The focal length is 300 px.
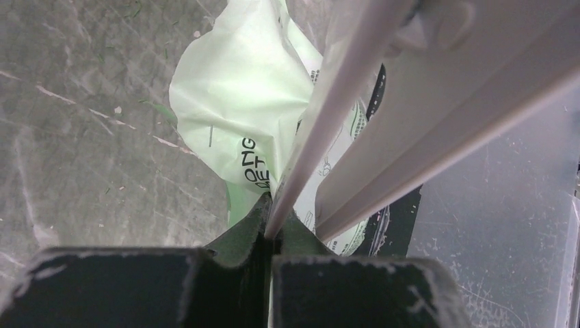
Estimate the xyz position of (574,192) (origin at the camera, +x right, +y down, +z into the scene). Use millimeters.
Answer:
(566, 53, 579)

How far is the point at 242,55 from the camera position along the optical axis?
4.95 inches

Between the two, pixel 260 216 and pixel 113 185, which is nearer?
pixel 260 216

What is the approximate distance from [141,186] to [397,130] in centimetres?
26.7

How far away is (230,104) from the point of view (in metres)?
0.126

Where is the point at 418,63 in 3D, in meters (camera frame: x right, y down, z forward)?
(0.028, -0.022, 0.064)

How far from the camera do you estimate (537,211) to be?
20.61 inches

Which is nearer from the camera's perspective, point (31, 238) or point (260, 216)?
point (260, 216)

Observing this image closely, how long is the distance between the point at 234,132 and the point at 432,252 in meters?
0.387

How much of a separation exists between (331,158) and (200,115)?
0.354 ft

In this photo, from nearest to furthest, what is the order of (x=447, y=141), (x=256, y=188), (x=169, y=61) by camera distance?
(x=447, y=141)
(x=256, y=188)
(x=169, y=61)

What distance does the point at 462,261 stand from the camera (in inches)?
17.19

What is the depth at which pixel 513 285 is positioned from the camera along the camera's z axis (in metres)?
0.483

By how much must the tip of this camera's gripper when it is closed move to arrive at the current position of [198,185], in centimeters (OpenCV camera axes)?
(-8.6, 0.2, 14.9)

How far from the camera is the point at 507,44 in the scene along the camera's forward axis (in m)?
0.045

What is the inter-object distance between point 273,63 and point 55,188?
23.9 centimetres

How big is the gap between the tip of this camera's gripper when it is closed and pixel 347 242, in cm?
12.5

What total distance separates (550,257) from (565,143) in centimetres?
22.7

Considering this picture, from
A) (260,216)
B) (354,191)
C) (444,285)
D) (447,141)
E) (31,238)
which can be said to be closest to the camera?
(444,285)

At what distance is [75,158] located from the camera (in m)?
0.259

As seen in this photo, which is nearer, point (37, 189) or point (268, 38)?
point (268, 38)

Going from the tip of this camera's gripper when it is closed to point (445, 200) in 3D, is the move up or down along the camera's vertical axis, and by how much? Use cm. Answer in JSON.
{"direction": "down", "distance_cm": 3.3}

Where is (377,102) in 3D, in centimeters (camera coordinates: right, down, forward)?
(11.8, -8.4, 39.5)

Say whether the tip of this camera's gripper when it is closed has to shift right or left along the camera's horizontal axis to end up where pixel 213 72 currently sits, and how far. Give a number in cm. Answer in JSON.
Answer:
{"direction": "left", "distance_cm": 2.6}

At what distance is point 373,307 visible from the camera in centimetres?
3.1

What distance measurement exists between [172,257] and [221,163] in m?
0.107

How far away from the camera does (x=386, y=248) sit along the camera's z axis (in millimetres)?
379
